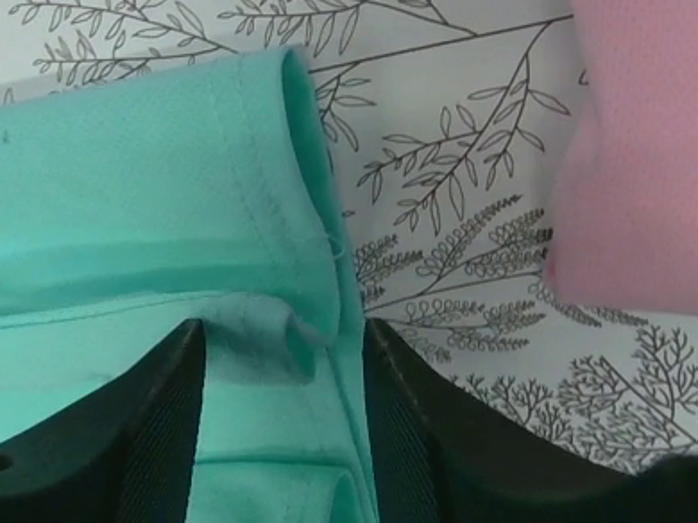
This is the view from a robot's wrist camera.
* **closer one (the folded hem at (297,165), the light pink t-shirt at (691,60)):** the light pink t-shirt
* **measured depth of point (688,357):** 0.159 m
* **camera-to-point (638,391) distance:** 0.165 m
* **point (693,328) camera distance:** 0.157 m
